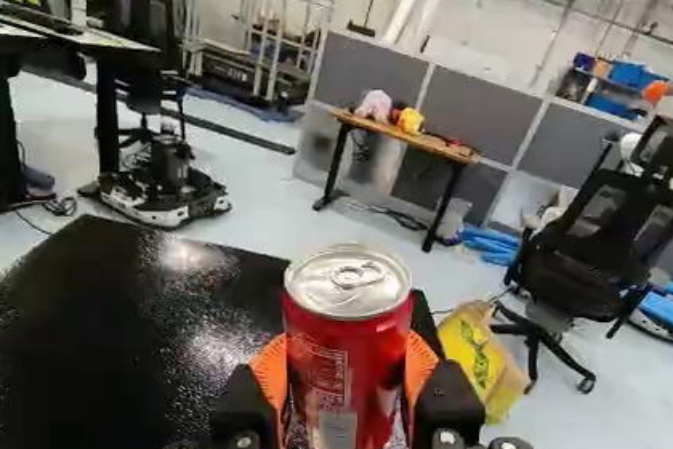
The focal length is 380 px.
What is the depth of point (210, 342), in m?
0.362
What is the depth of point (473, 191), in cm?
292.3
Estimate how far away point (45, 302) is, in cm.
34.6
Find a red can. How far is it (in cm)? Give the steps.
Pixel: (340, 376)
Edge pixels: (289, 352), (404, 352)
Size in the image = 404 − 289 = 115 px
True size ≈ 4.0 cm
Depth = focal length × true size ÷ size in the image = 380 × 4.0 ÷ 115 = 13.2 cm
